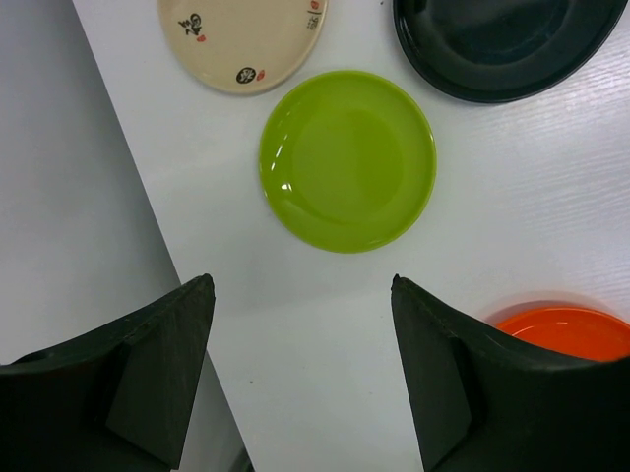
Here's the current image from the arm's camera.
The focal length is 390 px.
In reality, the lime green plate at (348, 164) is 5.9 inches wide.
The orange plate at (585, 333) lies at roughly 12.4 inches from the camera.
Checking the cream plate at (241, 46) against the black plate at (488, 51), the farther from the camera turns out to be the cream plate.
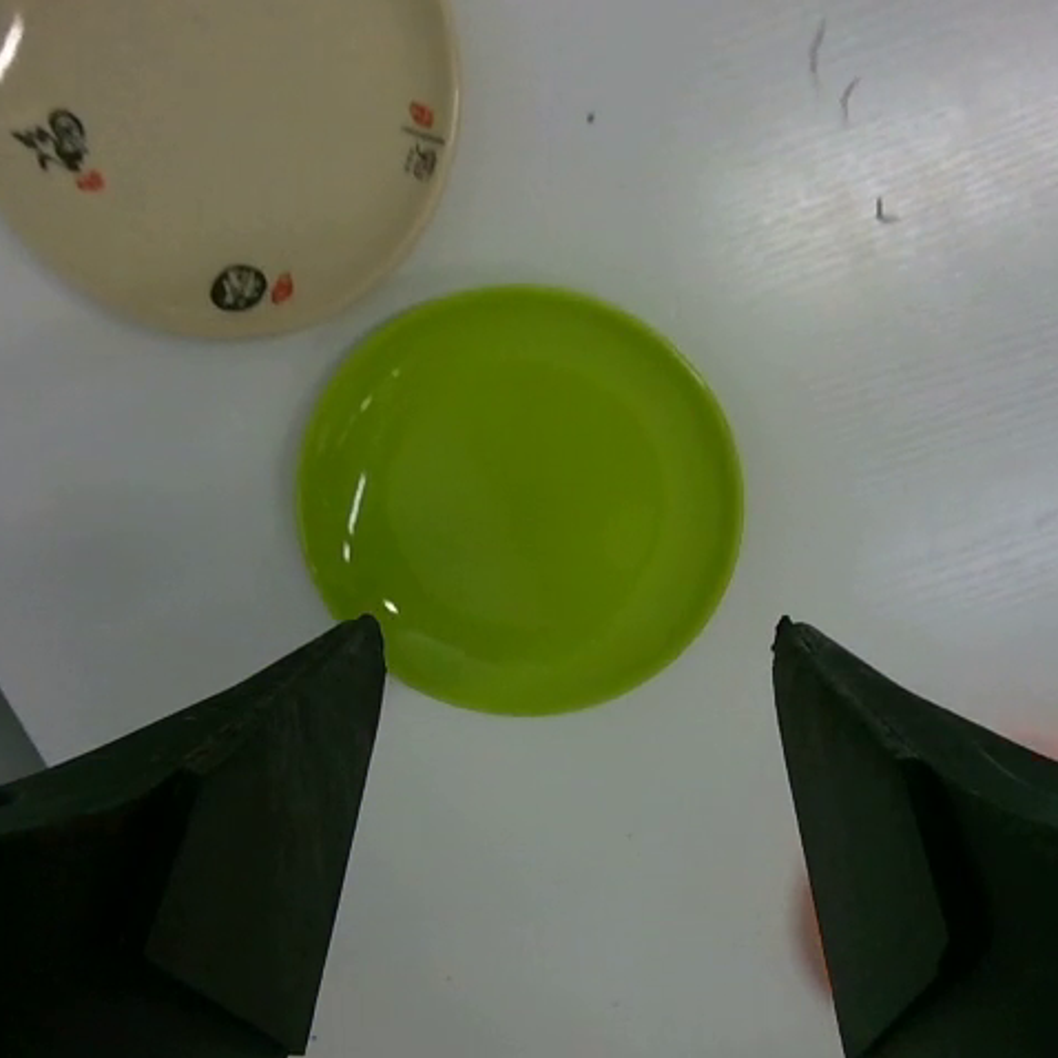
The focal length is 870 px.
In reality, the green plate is 5.9 inches wide.
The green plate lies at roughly 11.9 inches from the camera.
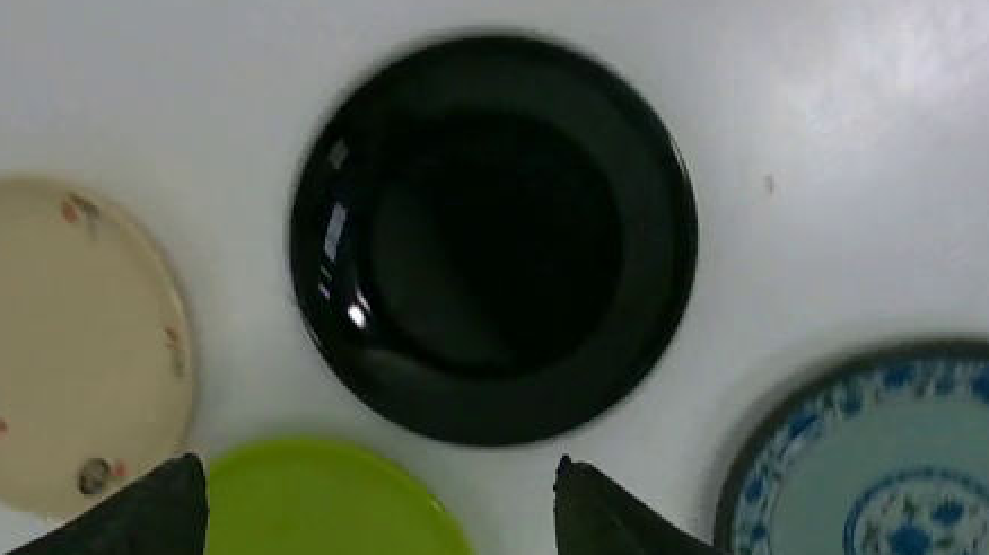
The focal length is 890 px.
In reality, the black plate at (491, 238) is 5.7 inches wide.
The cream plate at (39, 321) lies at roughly 15.4 inches from the camera.
